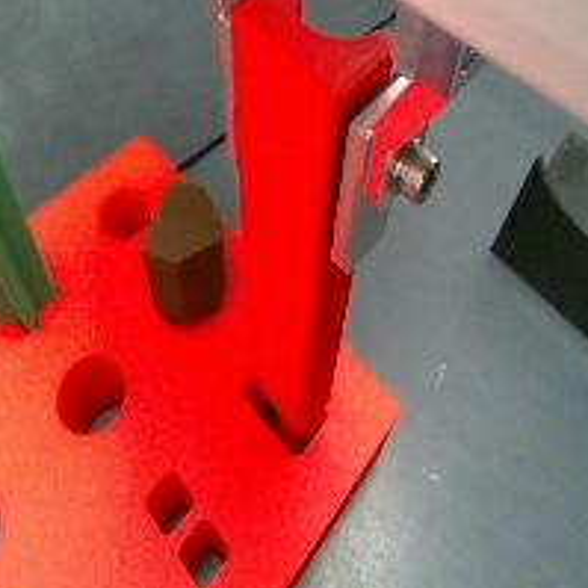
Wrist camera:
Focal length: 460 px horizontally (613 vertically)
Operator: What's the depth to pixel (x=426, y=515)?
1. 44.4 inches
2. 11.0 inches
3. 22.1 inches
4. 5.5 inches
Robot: 2
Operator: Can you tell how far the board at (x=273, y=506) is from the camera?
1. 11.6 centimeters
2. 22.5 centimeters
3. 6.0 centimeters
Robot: 2
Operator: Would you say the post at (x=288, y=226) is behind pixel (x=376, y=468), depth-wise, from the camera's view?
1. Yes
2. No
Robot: 2
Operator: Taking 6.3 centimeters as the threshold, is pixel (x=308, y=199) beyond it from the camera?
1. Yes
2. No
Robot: 1
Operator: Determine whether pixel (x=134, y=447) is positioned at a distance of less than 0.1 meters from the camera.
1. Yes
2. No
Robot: 2
